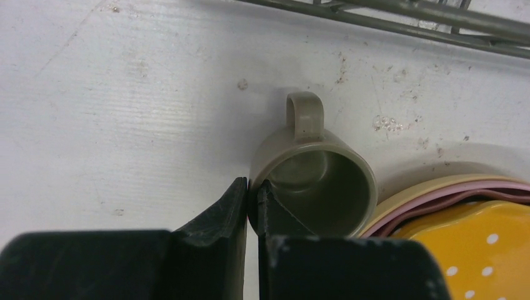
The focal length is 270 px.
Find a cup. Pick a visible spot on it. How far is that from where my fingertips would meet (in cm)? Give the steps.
Where the fingertips would meet: pixel (254, 184), depth ≈ 14.9 cm
Cup: pixel (319, 174), depth ≈ 17.5 cm
Forward = object depth − fingertip depth = 17.5 − 14.9 = 2.6 cm
Right of the fingertips ≈ 4.1 cm
Down from the fingertips ≈ -0.3 cm
Total distance = √(forward² + right² + down²) = √(2.6² + 4.1² + (-0.3)²) = 4.9 cm
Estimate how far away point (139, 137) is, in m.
0.171
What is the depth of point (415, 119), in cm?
18.5
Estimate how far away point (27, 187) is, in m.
0.178
